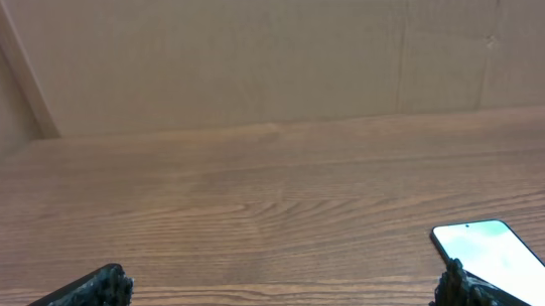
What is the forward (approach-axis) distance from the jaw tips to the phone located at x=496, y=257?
6.2 in
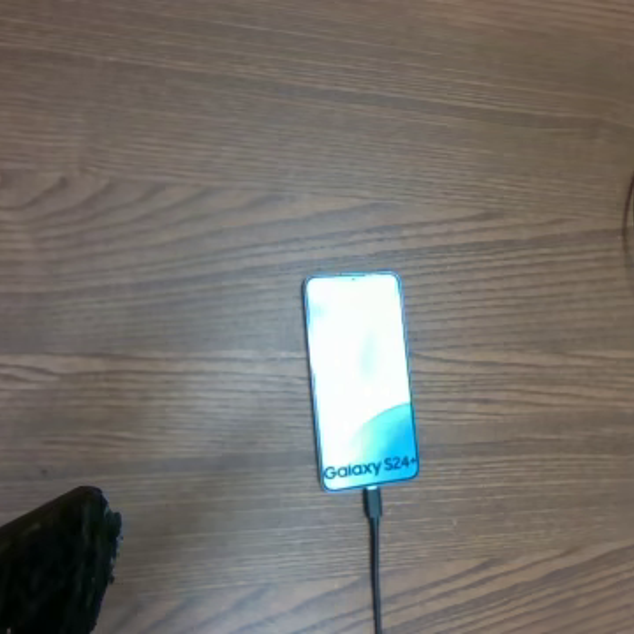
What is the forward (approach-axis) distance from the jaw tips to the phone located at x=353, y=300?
12.8 in
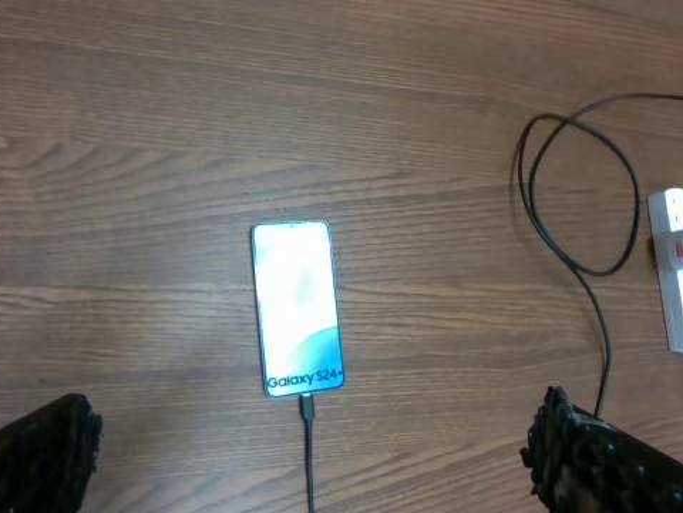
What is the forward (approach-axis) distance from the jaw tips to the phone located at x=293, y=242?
12.8 in
